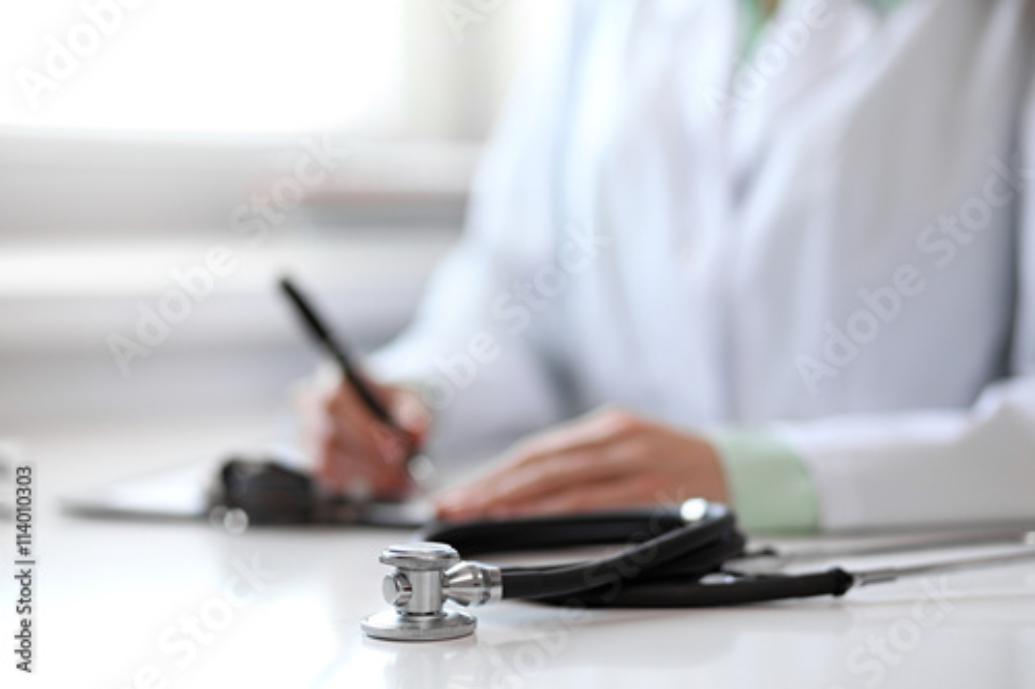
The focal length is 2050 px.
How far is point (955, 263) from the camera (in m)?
1.23
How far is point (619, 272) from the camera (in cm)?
142.1
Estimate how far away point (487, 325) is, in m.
1.46
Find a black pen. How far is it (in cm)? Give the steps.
Position in the image: (338, 352)
Edges: (282, 278), (406, 435)
Size in the image = √((406 − 282)² + (435 − 278)²) = 200 px
Real size ≈ 11.1 cm
Depth = focal length × real size ÷ size in the image = 2050 × 11.1 ÷ 200 = 113.8 cm
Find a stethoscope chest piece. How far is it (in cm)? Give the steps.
Position in the image: (419, 596)
Edges: (415, 640), (423, 543)
Size in the image = √((423 − 415)² + (640 − 543)²) = 97 px
Real size ≈ 3.8 cm
Depth = focal length × real size ÷ size in the image = 2050 × 3.8 ÷ 97 = 80.3 cm
